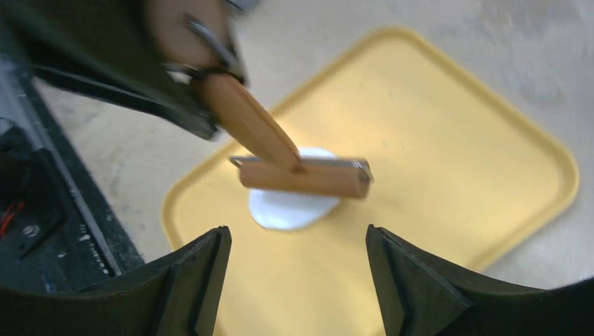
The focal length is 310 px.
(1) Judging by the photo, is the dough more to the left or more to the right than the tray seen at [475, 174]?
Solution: Left
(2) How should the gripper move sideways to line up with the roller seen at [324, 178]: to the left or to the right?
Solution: Right
